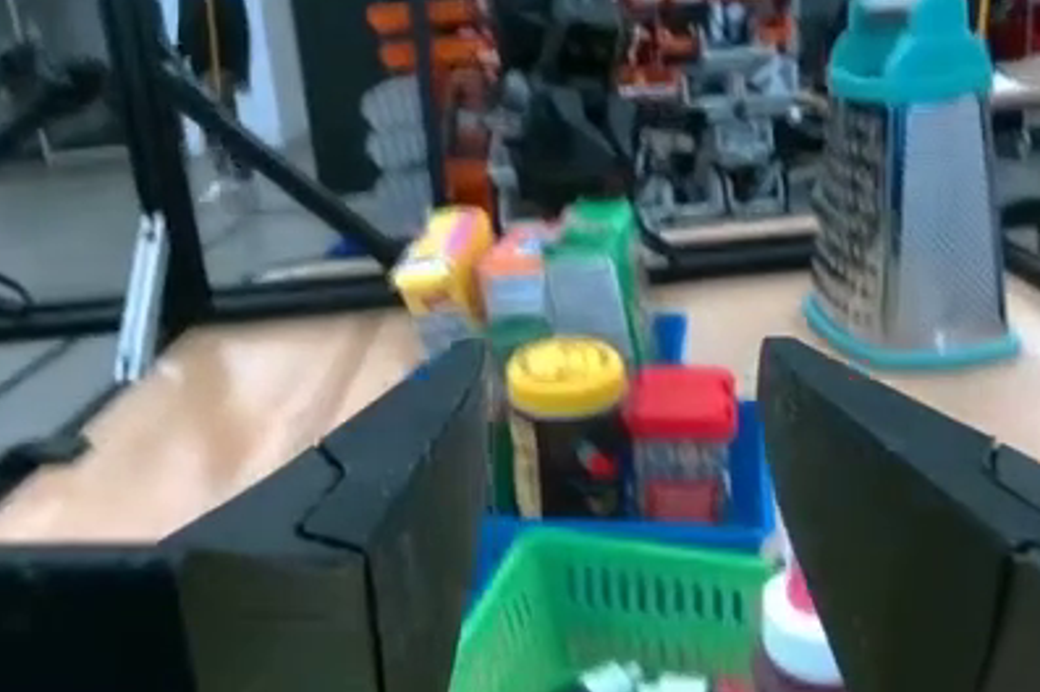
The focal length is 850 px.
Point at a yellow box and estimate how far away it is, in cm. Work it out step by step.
Location: (433, 276)
Opposite edges: (394, 272), (474, 283)
Span in pixels = √((474 - 394)² + (283 - 272)²) = 81 px
Physical span ≈ 4.3 cm
Depth = focal length × physical span / span in pixels = 850 × 4.3 / 81 = 45.1 cm
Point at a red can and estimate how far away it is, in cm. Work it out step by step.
Location: (682, 404)
Opposite edges: (635, 445), (729, 445)
Span in pixels = 729 - 635 = 94 px
Physical span ≈ 3.8 cm
Depth = focal length × physical span / span in pixels = 850 × 3.8 / 94 = 34.4 cm
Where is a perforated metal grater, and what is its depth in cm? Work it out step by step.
Location: (905, 305)
Opposite edges: (815, 186), (992, 170)
Span in pixels = √((992 - 815)² + (186 - 170)²) = 178 px
Physical span ≈ 11.9 cm
Depth = focal length × physical span / span in pixels = 850 × 11.9 / 178 = 56.8 cm
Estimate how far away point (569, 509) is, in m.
0.344
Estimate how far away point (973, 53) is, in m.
0.522
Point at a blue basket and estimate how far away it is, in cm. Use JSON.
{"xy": [740, 533], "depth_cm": 31.6}
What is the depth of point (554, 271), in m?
0.427
